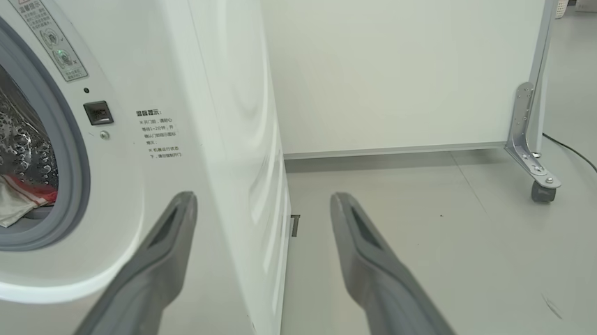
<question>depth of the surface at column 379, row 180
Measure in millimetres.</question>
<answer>1028 mm</answer>
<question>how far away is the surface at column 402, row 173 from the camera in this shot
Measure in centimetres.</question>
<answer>104.9 cm</answer>
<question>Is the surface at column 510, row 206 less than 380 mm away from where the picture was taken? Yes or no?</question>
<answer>no</answer>
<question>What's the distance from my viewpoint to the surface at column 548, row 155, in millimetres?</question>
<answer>1058 mm</answer>
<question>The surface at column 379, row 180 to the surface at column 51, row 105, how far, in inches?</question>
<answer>34.4 in</answer>
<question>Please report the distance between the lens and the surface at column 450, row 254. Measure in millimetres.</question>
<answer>750 mm</answer>
